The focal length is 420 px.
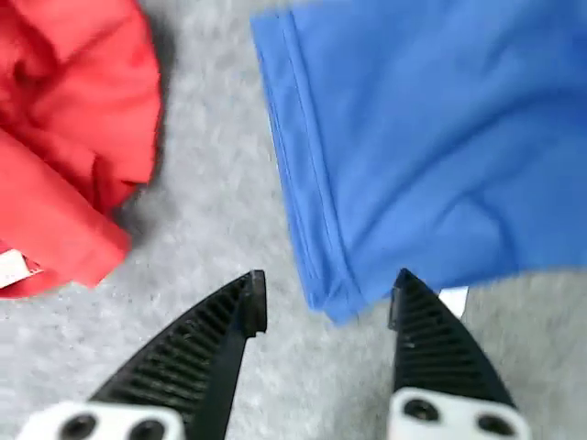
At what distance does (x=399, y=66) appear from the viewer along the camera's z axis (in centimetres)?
19.9

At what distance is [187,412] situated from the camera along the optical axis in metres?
0.08

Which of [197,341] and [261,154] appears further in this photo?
[261,154]

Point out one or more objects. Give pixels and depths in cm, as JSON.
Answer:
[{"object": "blue shirt", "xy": [431, 137], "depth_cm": 20.5}]

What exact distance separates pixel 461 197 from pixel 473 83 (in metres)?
0.06

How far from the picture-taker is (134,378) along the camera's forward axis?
84 millimetres

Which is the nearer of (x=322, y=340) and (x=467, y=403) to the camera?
(x=467, y=403)

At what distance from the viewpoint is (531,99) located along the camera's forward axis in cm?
19.9

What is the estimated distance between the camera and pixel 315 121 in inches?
8.12

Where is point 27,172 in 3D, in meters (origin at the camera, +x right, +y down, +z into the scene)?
(-0.103, -0.017, 0.169)

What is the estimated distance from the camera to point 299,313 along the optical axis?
0.747 ft

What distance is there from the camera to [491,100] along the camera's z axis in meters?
0.20

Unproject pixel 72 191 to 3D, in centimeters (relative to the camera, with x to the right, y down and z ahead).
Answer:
(-9.1, -1.0, 18.3)

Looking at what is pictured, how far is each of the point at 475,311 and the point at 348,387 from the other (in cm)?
8.0

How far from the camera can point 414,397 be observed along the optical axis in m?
0.08

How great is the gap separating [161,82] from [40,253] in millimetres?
98

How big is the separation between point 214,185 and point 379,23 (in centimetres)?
11.2

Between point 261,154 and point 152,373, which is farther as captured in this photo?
point 261,154
